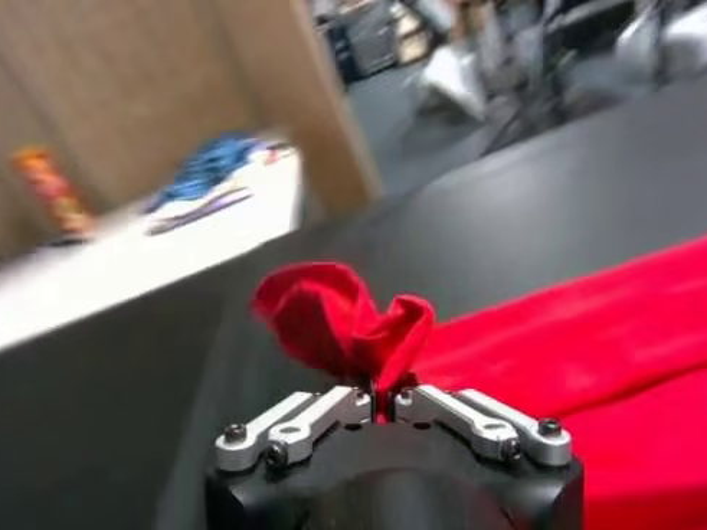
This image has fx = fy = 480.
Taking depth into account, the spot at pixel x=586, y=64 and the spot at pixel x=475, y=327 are 3541 millimeters apart.
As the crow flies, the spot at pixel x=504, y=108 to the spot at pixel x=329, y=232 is 2888 millimeters.
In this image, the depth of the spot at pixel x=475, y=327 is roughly 302 millimeters.
